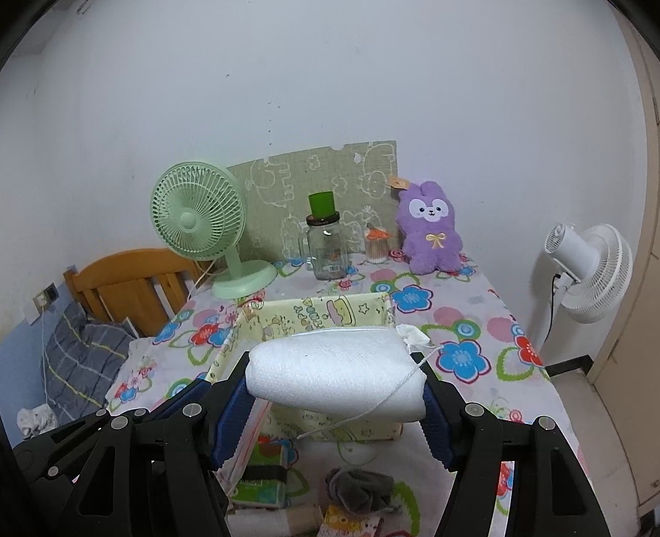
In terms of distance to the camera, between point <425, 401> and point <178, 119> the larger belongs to point <178, 119>.
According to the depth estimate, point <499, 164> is 561mm from the camera.
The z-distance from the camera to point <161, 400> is 325mm.
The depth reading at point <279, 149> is 612mm.
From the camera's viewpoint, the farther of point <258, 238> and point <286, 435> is point <258, 238>.
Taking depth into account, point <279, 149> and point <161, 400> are 601mm apart.
